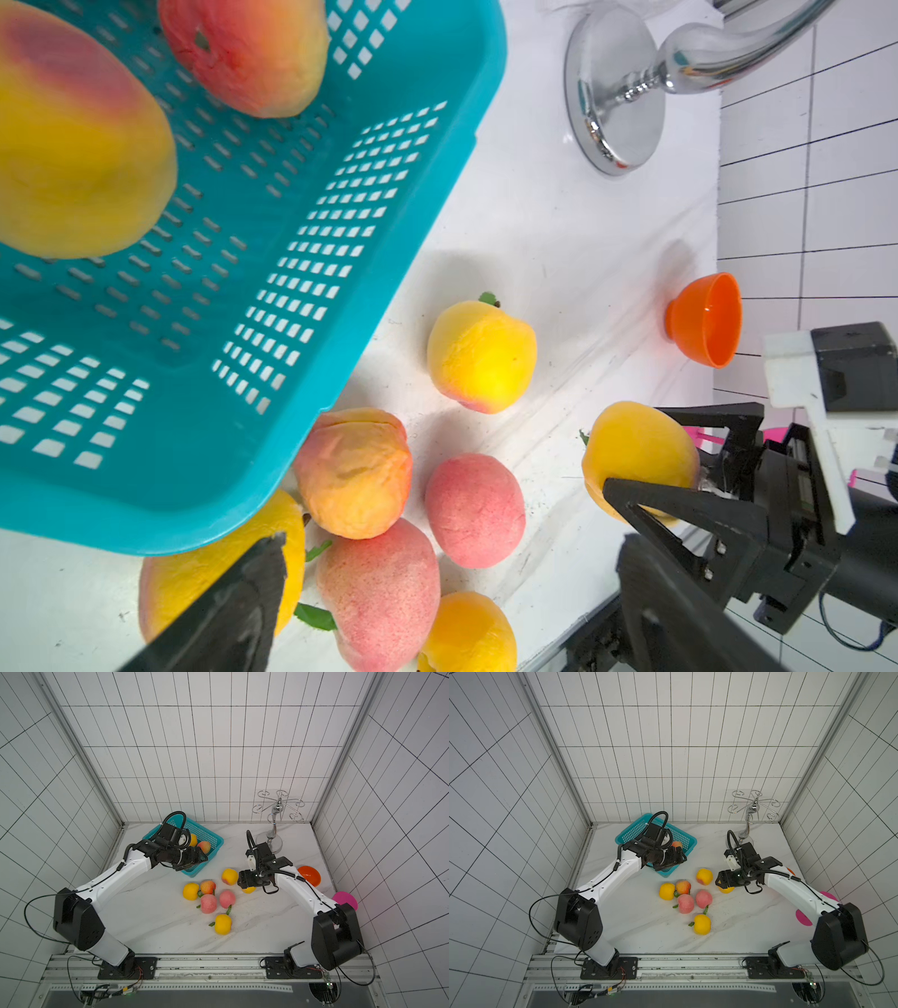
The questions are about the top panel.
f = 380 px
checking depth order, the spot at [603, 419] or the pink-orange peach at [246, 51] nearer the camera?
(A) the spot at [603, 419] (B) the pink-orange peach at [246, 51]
(B)
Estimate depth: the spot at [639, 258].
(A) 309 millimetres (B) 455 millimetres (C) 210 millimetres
(B)
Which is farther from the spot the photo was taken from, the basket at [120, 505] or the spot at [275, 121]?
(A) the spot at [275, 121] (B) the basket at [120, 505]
(A)
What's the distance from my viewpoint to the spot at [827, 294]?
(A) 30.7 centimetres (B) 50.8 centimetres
(B)
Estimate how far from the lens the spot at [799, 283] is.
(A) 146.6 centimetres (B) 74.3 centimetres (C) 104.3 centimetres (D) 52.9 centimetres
(D)
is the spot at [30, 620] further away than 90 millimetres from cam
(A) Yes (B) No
(A)
